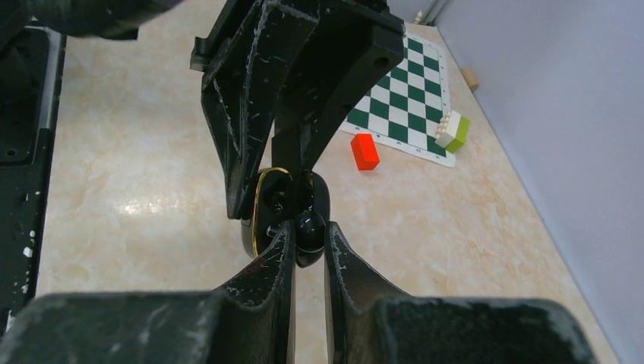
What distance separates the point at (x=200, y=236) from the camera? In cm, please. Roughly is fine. 37 centimetres
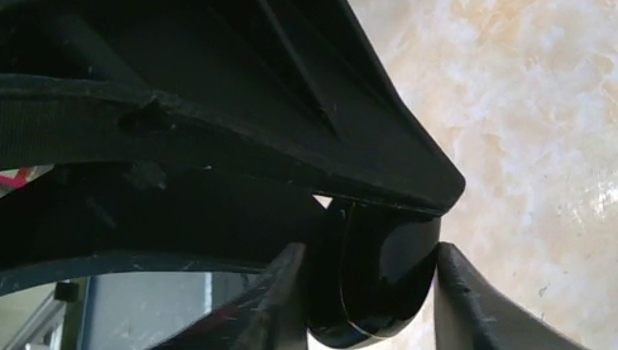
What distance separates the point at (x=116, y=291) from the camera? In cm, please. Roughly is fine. 69 centimetres
